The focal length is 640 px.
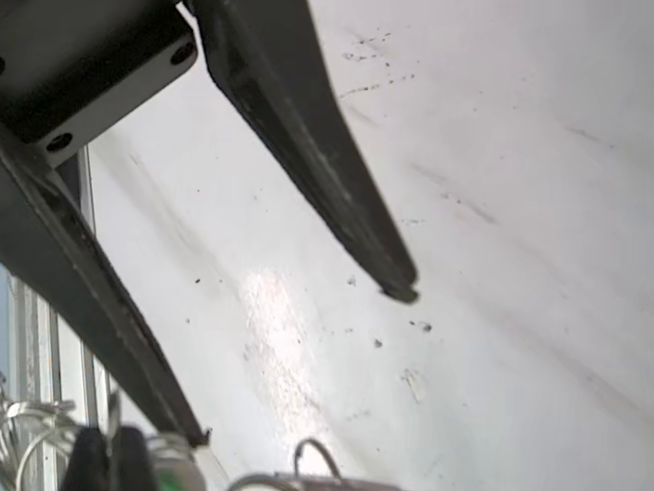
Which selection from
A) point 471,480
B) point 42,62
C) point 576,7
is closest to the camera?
point 42,62

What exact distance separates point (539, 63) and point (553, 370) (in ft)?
0.426

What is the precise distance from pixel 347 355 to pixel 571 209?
117 millimetres

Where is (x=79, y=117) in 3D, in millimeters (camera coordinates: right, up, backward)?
(-60, 29, -150)

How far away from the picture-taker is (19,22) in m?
0.109

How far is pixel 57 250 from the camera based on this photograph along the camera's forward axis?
10.9 centimetres

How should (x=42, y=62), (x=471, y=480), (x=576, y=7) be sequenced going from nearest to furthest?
(x=42, y=62), (x=471, y=480), (x=576, y=7)

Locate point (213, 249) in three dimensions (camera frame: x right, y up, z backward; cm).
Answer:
(-6.9, -0.3, -39.4)

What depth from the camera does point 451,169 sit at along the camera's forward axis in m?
0.353

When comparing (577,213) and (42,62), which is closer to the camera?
(42,62)

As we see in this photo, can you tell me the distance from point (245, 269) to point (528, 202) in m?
0.143

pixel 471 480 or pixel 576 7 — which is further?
pixel 576 7

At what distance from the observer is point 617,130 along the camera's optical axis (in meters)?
0.331

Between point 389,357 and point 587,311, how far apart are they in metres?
0.082

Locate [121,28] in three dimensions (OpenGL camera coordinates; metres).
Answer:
(-0.047, 0.047, -0.140)

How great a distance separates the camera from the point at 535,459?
31.9 centimetres

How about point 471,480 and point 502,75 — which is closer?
point 471,480

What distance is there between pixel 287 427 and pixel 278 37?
10.57 inches

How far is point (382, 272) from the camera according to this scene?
0.132 metres

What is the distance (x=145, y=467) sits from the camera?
0.283 ft

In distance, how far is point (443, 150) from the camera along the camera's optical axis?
0.356 m

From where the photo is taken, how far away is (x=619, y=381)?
0.314 m

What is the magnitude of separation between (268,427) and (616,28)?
0.241 m
